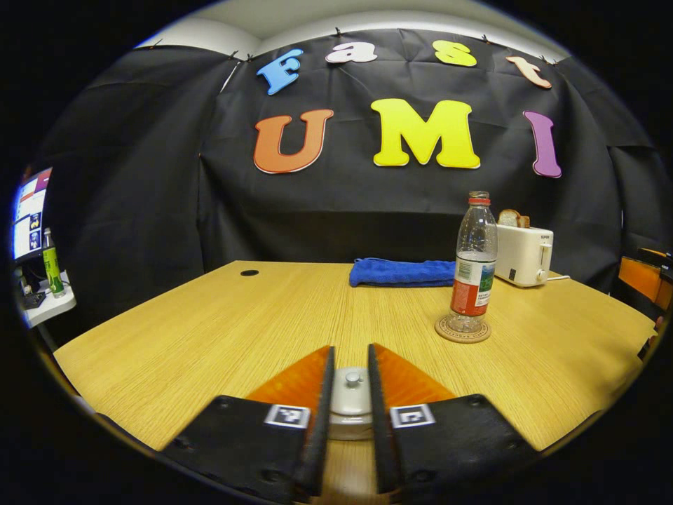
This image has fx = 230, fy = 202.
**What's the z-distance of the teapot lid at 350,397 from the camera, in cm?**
8.8cm

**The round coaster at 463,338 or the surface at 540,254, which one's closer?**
the round coaster at 463,338

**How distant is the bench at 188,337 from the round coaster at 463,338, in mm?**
398mm

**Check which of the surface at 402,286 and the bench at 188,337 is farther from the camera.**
the surface at 402,286

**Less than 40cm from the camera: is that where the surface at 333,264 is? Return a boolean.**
false

